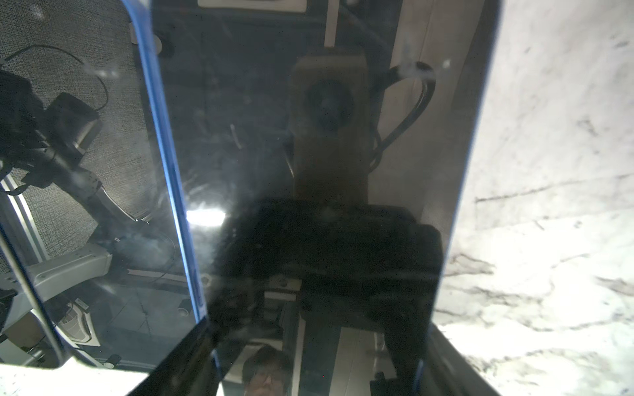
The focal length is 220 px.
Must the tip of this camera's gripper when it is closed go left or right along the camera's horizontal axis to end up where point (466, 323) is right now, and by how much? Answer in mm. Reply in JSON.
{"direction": "right", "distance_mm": 70}

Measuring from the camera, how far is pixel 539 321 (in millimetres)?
94

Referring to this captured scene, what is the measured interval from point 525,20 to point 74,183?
156 mm

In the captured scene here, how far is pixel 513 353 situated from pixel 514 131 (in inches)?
3.77

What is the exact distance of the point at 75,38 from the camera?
69 millimetres

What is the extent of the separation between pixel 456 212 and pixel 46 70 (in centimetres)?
14.7

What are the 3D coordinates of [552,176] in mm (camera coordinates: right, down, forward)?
(82, -4, 74)

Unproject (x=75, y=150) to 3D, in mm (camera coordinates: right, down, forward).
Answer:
(-85, -13, 80)

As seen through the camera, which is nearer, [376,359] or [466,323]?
[376,359]

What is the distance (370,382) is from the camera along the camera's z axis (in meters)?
0.074

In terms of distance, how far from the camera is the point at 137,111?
76 mm

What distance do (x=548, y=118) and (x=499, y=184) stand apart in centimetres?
2.2

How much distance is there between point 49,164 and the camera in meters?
0.081

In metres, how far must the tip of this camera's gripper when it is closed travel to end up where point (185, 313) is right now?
0.051

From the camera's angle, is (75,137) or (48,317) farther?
(48,317)

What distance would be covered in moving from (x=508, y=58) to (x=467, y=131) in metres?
0.021

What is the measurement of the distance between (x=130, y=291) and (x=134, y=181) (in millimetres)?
45

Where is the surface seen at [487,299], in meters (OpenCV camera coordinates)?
(0.074, 0.043, 0.092)

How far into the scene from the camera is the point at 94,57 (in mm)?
71

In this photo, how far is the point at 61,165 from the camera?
0.268 feet

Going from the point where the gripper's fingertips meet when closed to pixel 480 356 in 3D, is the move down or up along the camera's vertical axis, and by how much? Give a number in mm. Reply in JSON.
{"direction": "down", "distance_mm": 22}

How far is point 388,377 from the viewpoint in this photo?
2.85 inches

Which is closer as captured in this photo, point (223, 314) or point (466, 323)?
point (223, 314)

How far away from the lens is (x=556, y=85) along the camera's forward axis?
66mm

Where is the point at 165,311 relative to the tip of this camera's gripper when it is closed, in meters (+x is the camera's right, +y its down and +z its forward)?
(-0.061, -0.001, 0.002)
